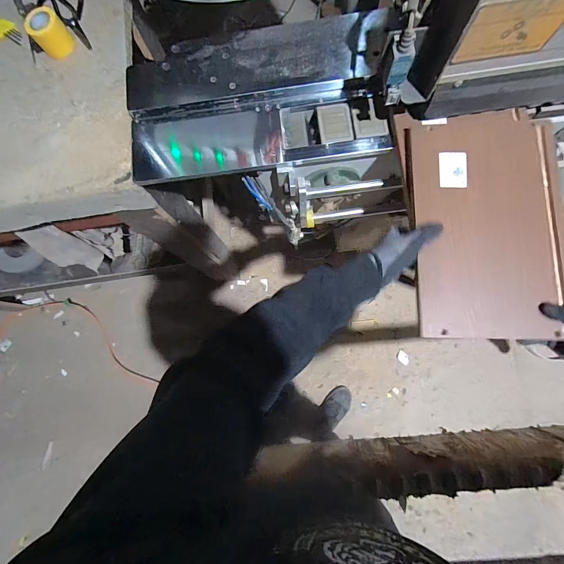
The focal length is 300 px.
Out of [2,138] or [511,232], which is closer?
[511,232]

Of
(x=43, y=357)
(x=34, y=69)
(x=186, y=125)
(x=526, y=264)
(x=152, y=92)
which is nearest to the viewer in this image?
(x=526, y=264)

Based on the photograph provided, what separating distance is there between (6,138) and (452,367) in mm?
1629

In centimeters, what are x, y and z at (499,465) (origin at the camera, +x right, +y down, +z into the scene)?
(33.0, 27.9, 45.8)

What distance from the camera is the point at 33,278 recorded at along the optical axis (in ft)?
3.913

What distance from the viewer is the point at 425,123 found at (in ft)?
1.690

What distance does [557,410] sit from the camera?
1144mm

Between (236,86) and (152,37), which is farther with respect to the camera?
(152,37)

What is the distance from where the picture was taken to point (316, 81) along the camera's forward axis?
0.555 m

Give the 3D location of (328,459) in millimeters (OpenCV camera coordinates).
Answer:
(73, 280, 473)

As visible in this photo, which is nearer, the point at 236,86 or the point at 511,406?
the point at 236,86

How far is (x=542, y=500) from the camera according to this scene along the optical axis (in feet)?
4.090

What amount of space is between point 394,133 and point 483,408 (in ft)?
4.174

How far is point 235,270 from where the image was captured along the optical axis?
1468 mm

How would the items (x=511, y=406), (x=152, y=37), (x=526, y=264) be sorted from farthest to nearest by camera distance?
1. (x=511, y=406)
2. (x=152, y=37)
3. (x=526, y=264)

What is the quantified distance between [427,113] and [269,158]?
0.536 meters

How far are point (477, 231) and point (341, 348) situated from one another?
99.5 cm

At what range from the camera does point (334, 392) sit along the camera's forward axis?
4.383 ft

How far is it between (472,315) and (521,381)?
1.141 metres

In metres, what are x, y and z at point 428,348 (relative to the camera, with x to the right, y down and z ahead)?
(0.660, 0.302, 1.360)

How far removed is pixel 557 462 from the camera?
17.95 inches

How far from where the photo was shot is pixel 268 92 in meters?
0.562

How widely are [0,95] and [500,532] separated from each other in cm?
212.1
